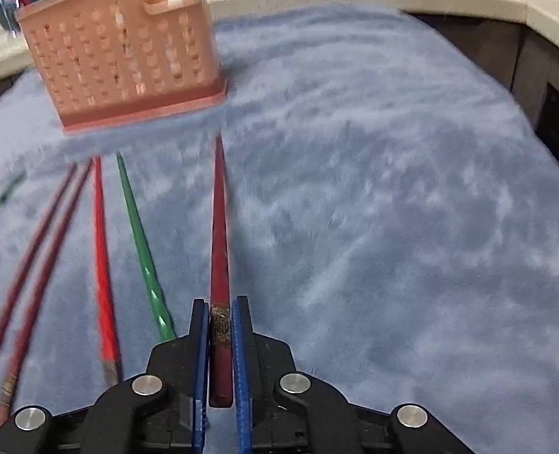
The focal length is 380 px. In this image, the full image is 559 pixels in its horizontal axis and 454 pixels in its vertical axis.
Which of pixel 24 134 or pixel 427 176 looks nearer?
pixel 427 176

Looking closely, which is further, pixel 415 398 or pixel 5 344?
pixel 5 344

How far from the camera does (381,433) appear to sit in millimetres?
72

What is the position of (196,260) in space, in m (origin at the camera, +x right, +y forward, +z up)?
(-0.048, 0.216, -0.020)

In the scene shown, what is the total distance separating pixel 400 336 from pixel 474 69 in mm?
374

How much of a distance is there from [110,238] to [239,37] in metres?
0.357

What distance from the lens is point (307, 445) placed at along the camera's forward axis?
6.7 centimetres

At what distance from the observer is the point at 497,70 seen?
61.5cm

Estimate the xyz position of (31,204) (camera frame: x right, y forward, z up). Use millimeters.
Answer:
(-207, 268, 19)

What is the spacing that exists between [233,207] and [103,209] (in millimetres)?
98

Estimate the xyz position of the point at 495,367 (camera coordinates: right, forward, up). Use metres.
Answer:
(0.107, 0.153, -0.067)

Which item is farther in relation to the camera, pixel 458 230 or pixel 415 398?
pixel 458 230

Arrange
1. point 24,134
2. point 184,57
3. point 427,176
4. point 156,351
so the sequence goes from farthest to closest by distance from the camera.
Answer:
1. point 24,134
2. point 184,57
3. point 427,176
4. point 156,351

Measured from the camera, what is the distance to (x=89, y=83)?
1.027ft

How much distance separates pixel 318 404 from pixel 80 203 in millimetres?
252

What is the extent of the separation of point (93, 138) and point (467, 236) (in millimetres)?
330

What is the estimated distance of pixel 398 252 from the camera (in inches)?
8.00

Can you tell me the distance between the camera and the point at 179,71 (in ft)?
1.042

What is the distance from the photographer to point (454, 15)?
53.3 centimetres

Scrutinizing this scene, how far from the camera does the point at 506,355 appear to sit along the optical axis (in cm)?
15.6

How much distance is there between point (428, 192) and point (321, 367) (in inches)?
5.20

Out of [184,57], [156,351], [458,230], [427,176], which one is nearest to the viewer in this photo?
[156,351]

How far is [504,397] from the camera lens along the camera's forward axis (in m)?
0.142
